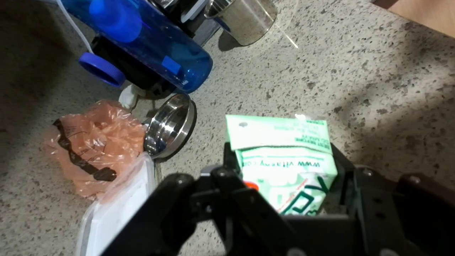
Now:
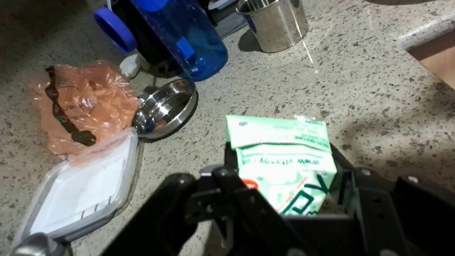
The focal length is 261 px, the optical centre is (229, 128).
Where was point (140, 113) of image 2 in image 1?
[148, 137]
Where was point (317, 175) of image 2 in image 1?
moved
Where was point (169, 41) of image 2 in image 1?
[153, 64]
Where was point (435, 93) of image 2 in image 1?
[406, 34]
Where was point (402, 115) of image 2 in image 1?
[380, 64]
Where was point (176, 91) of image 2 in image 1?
[174, 108]
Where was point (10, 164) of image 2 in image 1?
[48, 218]
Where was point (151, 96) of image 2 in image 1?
[153, 118]
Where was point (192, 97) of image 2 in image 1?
[190, 108]
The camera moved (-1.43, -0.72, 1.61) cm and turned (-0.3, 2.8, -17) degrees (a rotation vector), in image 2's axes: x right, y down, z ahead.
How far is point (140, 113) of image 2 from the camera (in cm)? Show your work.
Same point in image 1: (148, 137)
Lens distortion: small
Corrected for the turn = (148, 137) rotated by (0.3, -2.8, 17) degrees = (135, 109)
Disparity in x = 135 - 140 = -5 px, too small to triangulate
Depth by eye ≈ 47.4 cm
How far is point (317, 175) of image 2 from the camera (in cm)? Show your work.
Same point in image 1: it moved, so can't triangulate
Depth by eye ≈ 14.2 cm
